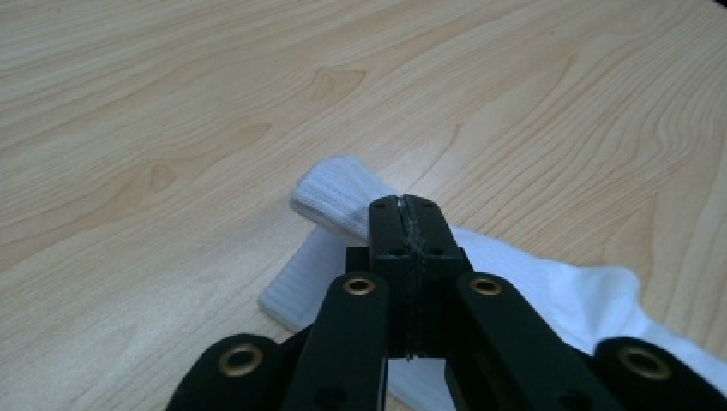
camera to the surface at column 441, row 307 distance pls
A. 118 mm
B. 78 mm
B.
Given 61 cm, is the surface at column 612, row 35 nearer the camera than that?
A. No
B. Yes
B.
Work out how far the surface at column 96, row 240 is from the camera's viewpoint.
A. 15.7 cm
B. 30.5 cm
A.
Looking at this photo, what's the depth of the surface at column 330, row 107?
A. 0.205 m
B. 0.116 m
A.
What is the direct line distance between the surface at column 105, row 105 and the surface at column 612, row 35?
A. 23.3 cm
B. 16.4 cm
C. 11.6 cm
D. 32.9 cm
D.
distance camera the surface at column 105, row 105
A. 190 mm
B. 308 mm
A.
